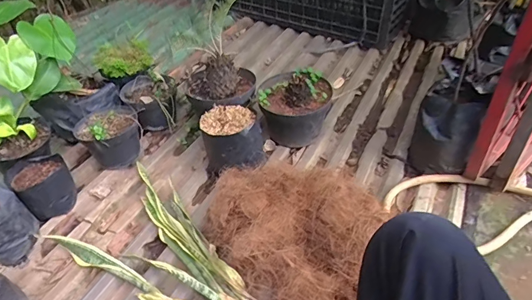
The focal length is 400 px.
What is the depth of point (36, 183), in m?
0.976
